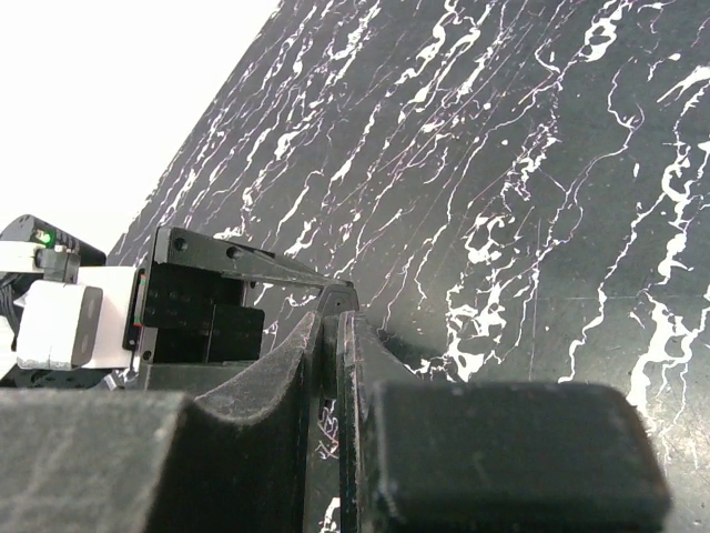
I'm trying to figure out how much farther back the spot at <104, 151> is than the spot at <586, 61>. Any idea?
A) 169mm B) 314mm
B) 314mm
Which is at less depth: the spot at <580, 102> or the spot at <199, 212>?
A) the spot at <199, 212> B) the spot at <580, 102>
B) the spot at <580, 102>
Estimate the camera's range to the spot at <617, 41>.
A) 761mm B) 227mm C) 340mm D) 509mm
C) 340mm
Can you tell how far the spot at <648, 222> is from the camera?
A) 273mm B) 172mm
A) 273mm
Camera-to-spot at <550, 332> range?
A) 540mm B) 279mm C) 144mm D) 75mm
B) 279mm
